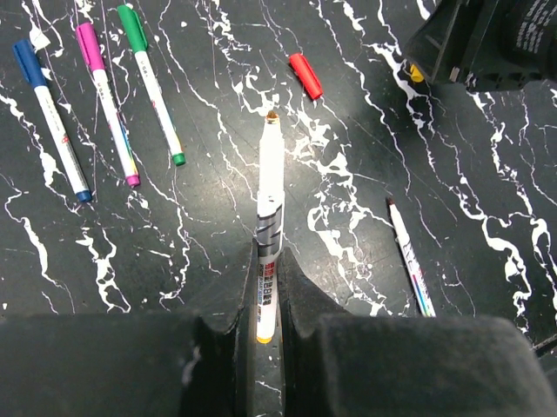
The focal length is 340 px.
distance from camera to point <386, 39> (m) ... 0.318
distance from camera to point <82, 248> (m) ... 0.283
distance from camera to point <325, 107> (m) ... 0.309
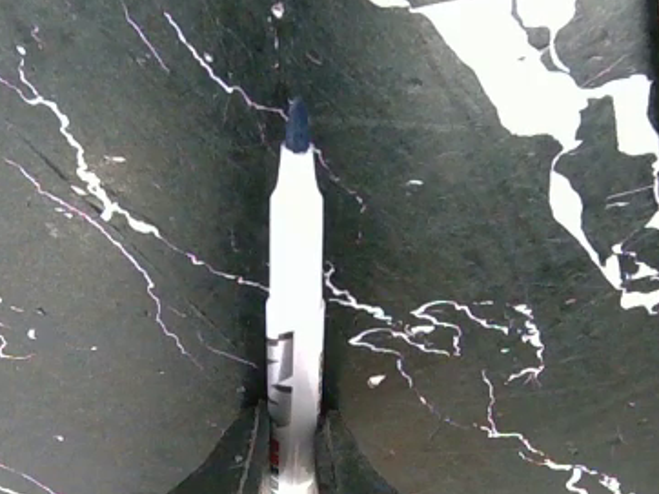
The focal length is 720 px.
distance from camera to point <314, 418> (m) ... 0.132
distance from camera to point <543, 347> (m) ... 0.137
distance from camera to point <159, 378> (m) ... 0.136
